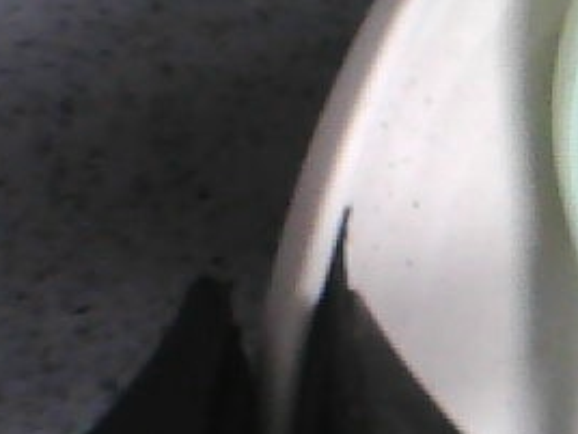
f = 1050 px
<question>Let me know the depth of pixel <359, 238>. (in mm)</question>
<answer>144 mm</answer>
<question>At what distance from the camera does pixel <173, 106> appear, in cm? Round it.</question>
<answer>19 cm</answer>
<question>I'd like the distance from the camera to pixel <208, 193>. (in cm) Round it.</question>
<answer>19 cm</answer>
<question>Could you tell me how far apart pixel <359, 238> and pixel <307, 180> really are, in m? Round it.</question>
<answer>0.03 m</answer>
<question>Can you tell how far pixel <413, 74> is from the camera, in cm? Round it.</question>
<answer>15 cm</answer>
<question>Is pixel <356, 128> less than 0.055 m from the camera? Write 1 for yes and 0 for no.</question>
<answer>0</answer>
